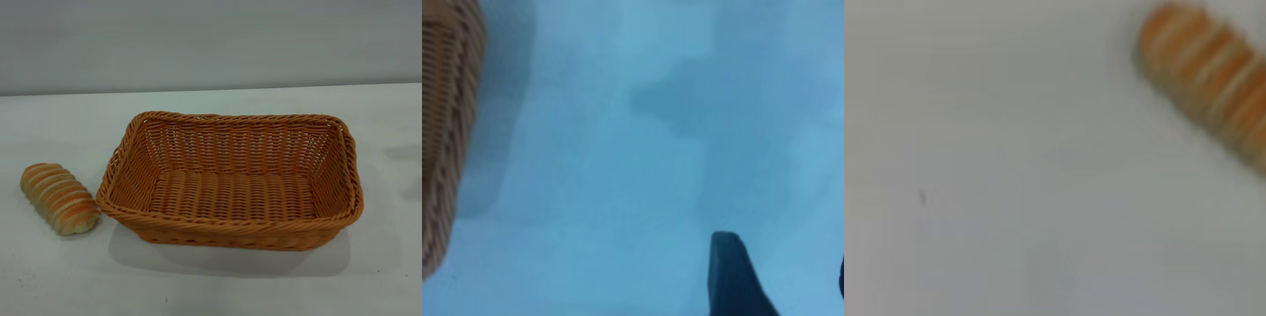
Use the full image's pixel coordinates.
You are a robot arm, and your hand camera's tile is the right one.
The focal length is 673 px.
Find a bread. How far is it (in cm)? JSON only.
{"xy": [1233, 86], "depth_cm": 43.0}
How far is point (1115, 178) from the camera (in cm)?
44.9
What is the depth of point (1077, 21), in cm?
47.2
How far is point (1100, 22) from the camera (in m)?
0.474
